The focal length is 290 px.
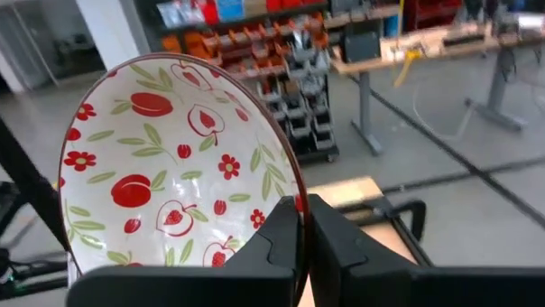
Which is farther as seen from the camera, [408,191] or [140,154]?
[408,191]

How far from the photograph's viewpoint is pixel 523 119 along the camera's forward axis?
2349mm

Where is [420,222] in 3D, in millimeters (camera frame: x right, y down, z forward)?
(363, 169, 715)

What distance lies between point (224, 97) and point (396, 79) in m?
3.724

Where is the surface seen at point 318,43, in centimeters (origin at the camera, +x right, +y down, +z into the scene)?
(33.6, -80.8, 216.4)

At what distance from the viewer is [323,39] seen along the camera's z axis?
217.5 cm

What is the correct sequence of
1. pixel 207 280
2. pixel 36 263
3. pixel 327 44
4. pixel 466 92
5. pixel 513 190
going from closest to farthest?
1. pixel 207 280
2. pixel 36 263
3. pixel 513 190
4. pixel 327 44
5. pixel 466 92

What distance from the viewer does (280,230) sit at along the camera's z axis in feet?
0.245

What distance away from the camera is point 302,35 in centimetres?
210.0

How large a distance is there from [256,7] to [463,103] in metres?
2.099

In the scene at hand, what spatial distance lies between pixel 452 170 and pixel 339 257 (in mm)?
2256

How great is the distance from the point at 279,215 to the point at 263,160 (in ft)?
0.143

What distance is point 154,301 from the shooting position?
0.035 m

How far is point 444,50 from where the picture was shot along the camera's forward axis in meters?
2.206

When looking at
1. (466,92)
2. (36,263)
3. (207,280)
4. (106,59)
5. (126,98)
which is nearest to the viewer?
(207,280)

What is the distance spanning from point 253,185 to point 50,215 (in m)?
0.634

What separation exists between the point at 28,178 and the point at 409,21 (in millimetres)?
2874

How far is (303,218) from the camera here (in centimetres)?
9.0

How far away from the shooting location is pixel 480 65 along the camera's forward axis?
3272mm

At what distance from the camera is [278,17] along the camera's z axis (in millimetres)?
2145

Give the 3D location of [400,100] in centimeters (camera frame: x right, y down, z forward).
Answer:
(130.8, -54.0, 301.1)

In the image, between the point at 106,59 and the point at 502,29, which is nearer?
the point at 502,29

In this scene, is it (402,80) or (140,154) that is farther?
(402,80)
